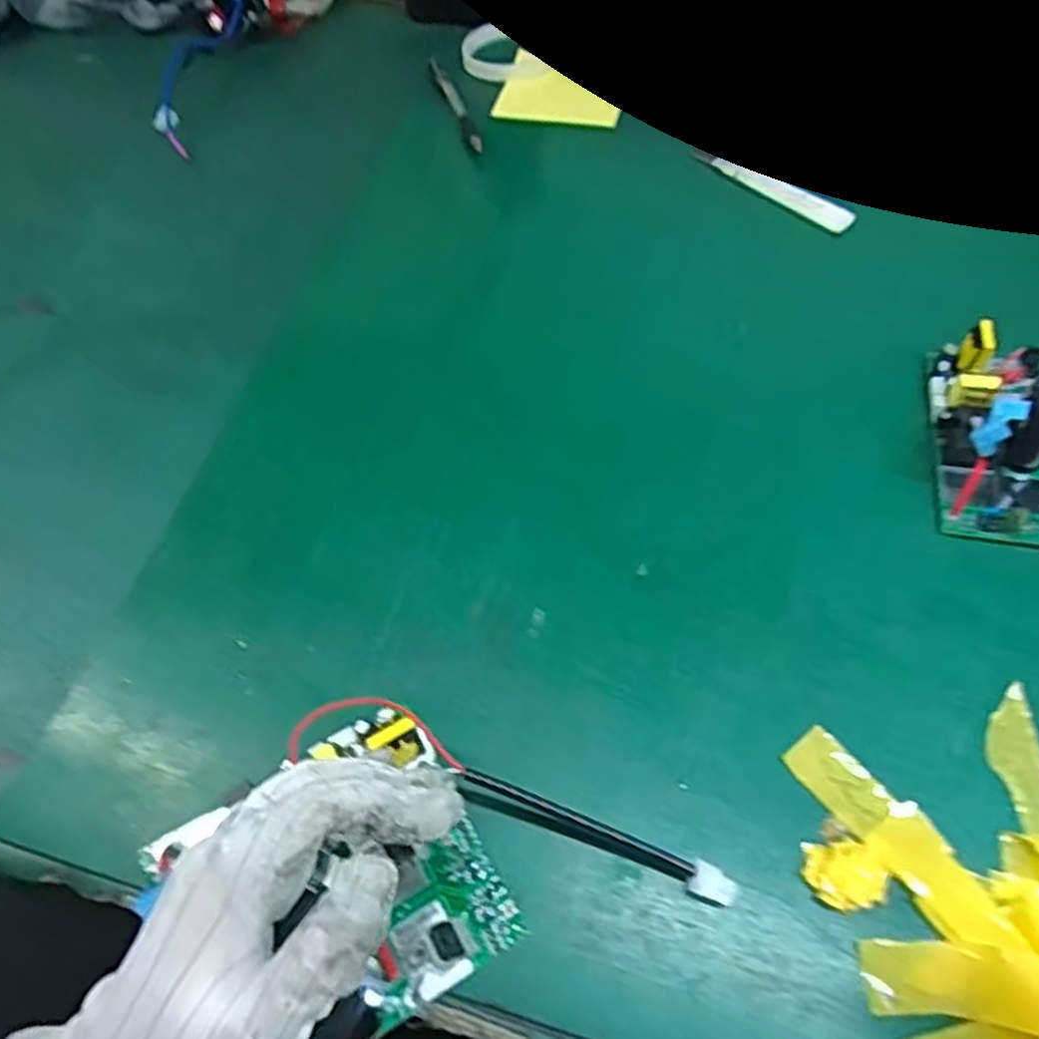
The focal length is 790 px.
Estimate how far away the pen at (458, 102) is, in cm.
68.0
